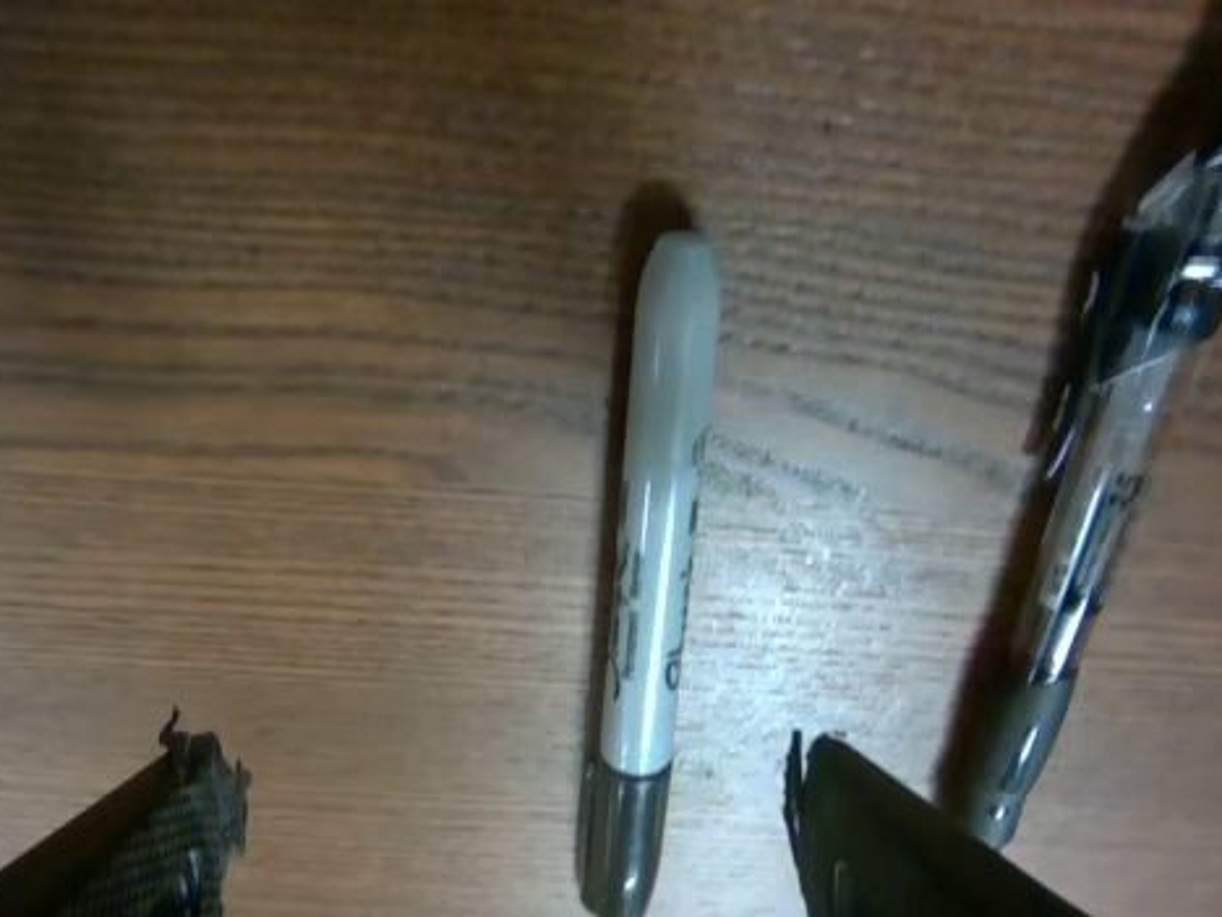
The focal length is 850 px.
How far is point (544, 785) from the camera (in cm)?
16.0
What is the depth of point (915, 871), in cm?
6.7
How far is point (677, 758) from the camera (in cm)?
15.7
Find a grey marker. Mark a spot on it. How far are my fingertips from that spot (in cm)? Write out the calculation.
Where the fingertips would meet: pixel (515, 780), depth ≈ 9.5 cm
Grey marker: pixel (677, 304), depth ≈ 11.1 cm
Ahead = object depth - fingertip depth = 11.1 - 9.5 = 1.6 cm
Right of the fingertips ≈ 2.1 cm
Down from the fingertips ≈ -5.6 cm
Total distance = sqrt(ahead^2 + right^2 + down^2) = sqrt(1.6^2 + 2.1^2 + (-5.6)^2) = 6.2 cm
